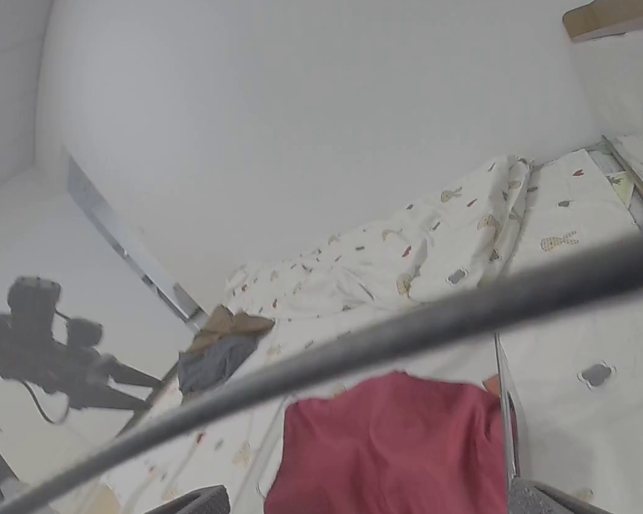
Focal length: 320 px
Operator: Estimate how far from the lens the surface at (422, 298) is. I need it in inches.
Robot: 24.3 in.
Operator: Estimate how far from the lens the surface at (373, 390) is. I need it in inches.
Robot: 13.1 in.
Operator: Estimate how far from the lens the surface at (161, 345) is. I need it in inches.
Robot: 142.4 in.
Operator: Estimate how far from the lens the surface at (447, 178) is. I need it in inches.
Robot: 44.5 in.
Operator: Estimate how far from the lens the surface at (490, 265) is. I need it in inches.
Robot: 22.7 in.
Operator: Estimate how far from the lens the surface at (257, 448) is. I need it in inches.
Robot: 24.1 in.
